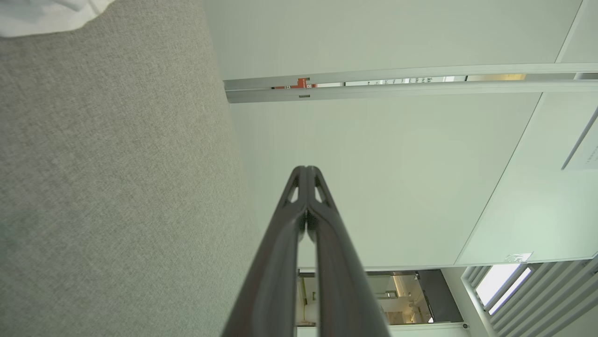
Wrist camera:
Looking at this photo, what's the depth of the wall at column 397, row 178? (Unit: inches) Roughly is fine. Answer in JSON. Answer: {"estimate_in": 34}
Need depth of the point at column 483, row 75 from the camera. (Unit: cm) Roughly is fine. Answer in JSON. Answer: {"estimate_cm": 63}
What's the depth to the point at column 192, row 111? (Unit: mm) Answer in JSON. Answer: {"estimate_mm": 267}
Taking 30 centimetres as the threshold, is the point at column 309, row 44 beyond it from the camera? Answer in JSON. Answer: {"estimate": true}
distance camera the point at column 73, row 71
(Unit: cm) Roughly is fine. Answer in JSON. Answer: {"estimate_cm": 13}
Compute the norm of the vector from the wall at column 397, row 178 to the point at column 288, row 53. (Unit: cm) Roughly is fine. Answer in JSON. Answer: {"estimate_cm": 59}
